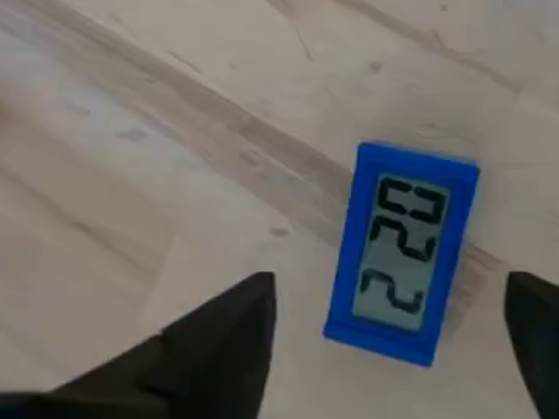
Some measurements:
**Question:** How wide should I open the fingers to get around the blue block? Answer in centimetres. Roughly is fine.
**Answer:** 3

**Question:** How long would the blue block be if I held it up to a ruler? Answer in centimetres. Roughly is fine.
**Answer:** 6

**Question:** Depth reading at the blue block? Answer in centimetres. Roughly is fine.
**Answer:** 15

